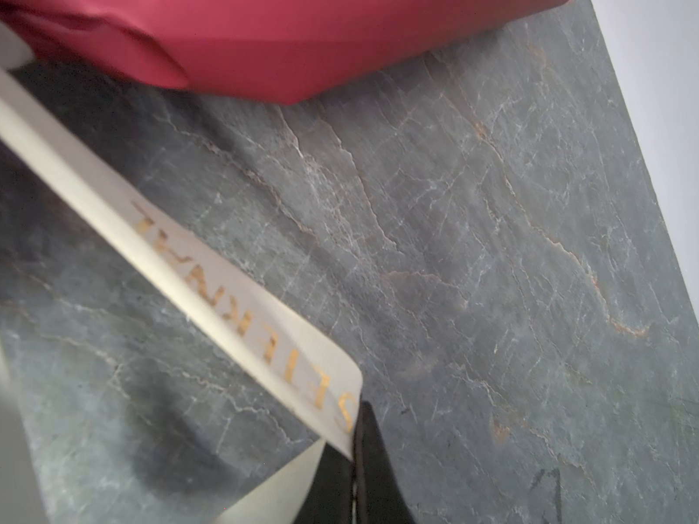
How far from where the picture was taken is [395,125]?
160 millimetres

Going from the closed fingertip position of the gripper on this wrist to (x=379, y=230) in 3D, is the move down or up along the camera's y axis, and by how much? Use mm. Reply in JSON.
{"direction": "up", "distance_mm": 63}

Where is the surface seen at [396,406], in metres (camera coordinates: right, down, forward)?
(0.025, 0.071, 0.156)

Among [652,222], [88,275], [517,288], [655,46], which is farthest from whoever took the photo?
[652,222]

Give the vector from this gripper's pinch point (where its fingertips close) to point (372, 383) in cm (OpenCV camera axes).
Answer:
(1.2, 1.0, 5.4)

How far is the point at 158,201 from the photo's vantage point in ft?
0.366

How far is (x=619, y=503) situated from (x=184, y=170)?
1.287 feet

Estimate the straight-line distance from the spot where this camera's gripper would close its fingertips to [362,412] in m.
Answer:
0.013

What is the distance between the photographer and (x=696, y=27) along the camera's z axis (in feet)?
0.820

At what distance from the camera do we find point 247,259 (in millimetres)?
125

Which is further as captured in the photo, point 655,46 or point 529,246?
point 655,46

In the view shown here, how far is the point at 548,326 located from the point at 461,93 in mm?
166

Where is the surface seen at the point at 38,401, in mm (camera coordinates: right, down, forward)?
(-100, 42, 97)

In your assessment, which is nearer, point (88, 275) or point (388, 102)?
point (88, 275)

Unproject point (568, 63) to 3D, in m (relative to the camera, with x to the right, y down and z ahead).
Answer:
(0.184, -0.156, 0.239)

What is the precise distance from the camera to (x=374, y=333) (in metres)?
0.152

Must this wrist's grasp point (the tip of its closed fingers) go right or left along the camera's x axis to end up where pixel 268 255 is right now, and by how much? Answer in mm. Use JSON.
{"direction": "left", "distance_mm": 35}

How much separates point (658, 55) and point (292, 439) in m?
0.428

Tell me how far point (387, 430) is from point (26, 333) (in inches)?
5.84

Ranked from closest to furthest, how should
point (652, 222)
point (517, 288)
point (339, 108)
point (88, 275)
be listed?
point (88, 275), point (339, 108), point (517, 288), point (652, 222)

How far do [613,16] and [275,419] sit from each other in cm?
41.9

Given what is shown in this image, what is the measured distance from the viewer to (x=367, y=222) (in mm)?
151

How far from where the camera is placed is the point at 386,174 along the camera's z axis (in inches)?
6.20

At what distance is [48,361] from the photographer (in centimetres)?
9.8

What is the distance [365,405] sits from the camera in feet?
0.296

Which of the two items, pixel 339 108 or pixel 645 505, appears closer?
pixel 339 108

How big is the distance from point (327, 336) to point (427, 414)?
0.075 m
